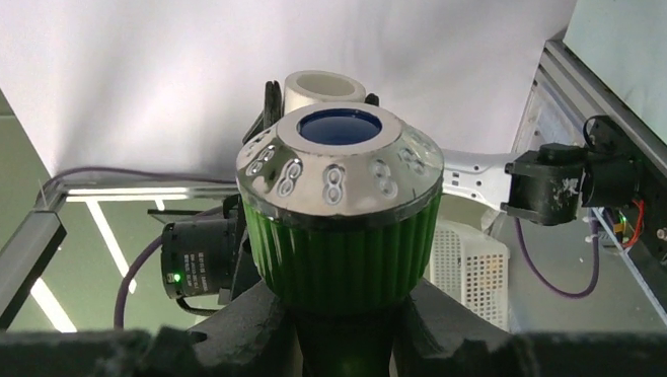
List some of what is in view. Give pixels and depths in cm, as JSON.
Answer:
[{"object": "white perforated basket", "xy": [466, 266], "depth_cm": 84.2}]

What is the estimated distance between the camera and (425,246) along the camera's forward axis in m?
0.084

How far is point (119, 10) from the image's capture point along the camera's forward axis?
0.681 meters

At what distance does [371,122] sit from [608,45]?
2.015 ft

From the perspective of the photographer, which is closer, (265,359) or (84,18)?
(265,359)

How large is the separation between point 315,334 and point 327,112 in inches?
1.81

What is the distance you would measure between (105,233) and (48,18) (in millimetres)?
702

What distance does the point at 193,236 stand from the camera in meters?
0.308

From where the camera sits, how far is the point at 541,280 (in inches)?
28.57

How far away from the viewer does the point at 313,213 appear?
0.071m

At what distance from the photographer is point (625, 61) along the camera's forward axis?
1.709 feet

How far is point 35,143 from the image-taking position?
0.841 metres

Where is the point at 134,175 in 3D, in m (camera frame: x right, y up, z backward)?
(-0.403, 0.025, -0.895)

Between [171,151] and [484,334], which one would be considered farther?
[171,151]

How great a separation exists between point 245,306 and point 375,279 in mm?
29

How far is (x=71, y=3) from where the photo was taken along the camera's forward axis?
26.50 inches

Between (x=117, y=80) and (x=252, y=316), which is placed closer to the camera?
(x=252, y=316)

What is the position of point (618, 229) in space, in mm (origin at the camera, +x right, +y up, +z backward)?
(352, -51, -522)
